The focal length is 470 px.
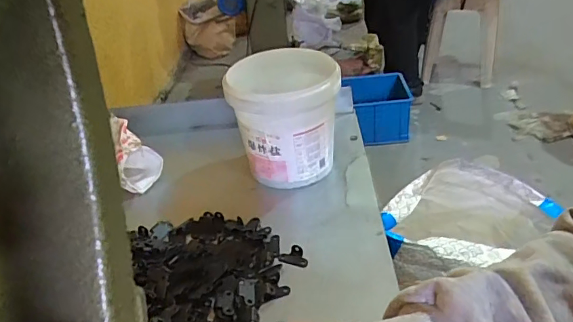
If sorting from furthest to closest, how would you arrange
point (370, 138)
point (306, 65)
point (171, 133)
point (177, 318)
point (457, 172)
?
point (370, 138) → point (457, 172) → point (171, 133) → point (306, 65) → point (177, 318)

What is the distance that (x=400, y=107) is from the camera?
6.808 ft

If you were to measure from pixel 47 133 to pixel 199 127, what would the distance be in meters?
0.557

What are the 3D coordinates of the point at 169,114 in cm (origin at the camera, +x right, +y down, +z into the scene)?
(-16.2, -6.4, 65.8)

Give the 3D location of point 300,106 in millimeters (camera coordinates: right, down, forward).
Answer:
(13, -54, 468)

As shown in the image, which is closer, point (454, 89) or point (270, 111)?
point (270, 111)

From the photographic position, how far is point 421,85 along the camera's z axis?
2459 millimetres

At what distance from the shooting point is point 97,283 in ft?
0.383

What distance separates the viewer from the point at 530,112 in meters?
2.156

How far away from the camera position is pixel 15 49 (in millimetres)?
113

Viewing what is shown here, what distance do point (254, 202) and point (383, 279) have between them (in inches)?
6.99

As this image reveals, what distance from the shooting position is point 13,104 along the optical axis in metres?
0.115

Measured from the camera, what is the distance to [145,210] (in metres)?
0.551

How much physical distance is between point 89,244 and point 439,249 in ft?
2.200

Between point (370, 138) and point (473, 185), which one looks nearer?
point (473, 185)

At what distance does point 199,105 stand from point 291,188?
211 mm

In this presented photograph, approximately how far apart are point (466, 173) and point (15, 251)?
2.988ft

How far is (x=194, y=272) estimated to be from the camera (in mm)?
431

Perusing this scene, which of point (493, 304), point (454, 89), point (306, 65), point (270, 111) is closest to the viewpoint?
point (493, 304)

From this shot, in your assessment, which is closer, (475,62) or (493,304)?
(493,304)

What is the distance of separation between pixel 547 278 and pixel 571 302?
0.060 feet

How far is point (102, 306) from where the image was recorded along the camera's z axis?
11.6cm

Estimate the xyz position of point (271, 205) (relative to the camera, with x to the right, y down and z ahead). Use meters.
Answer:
(-0.016, 0.050, 0.519)
